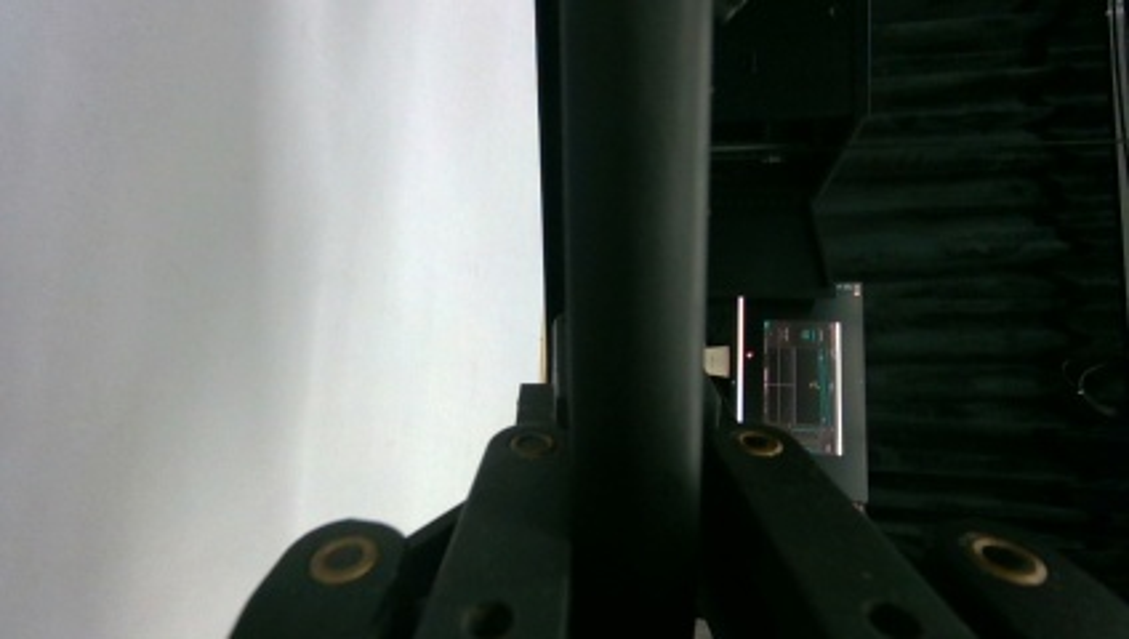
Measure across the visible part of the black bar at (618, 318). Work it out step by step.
True span ≈ 1.3 cm
Edge pixels: (568, 318), (701, 318)
Apparent span = 701 − 568 = 133 px
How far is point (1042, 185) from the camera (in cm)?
213.7
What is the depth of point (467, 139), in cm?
31.1
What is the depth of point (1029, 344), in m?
2.11
